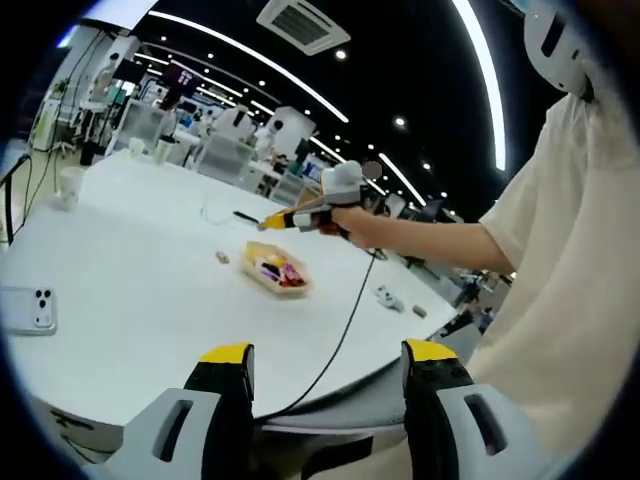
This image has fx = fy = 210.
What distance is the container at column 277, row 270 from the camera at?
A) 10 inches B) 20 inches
B
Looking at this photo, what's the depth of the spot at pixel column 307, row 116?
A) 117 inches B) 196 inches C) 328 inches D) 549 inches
B
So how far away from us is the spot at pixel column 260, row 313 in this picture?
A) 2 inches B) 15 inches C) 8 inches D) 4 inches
B
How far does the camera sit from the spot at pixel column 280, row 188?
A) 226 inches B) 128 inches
B
